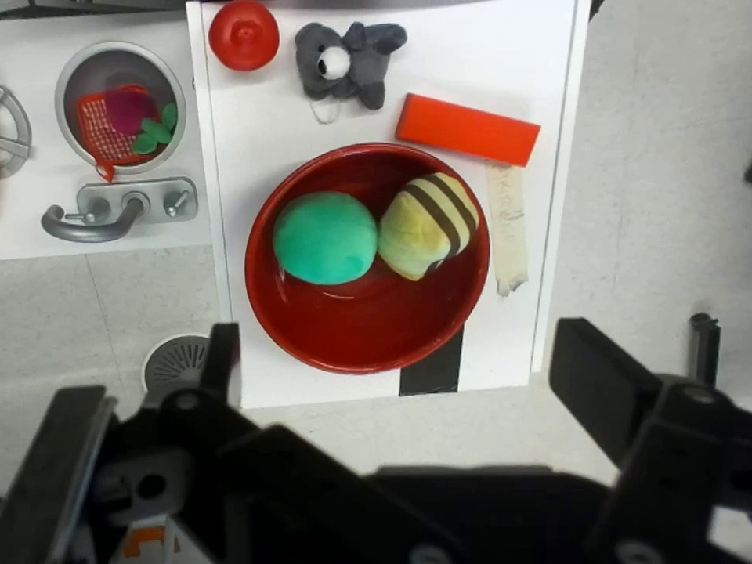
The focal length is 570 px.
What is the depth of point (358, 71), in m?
0.35
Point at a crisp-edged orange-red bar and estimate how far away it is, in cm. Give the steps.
Position in the image: (440, 124)
Opposite edges: (401, 115), (532, 147)
Size in the image = sqrt((532 - 401)**2 + (147 - 115)**2) = 135 px
Real size ~ 9.3 cm
Distance = focal length * real size / size in the image = 570 * 9.3 / 135 = 39.3 cm
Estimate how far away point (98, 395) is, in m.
0.11
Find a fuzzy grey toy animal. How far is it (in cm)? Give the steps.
Position in the image: (343, 63)
Opposite edges: (297, 62), (387, 66)
Size in the image = sqrt((387 - 297)**2 + (66 - 62)**2) = 90 px
Real size ~ 5.5 cm
Distance = focal length * real size / size in the image = 570 * 5.5 / 90 = 34.8 cm
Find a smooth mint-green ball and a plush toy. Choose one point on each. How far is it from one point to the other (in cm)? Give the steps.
Smooth mint-green ball: at (325, 224), depth ~ 35.5 cm
Plush toy: at (430, 220), depth ~ 33.0 cm
Offset across the image ~ 5.9 cm
Depth offset = 35.5 - 33.0 = 2.5 cm
Total distance = sqrt(offset across the image**2 + depth offset**2) = sqrt(5.9**2 + 2.5**2) = 6.4 cm
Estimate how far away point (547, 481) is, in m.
0.09
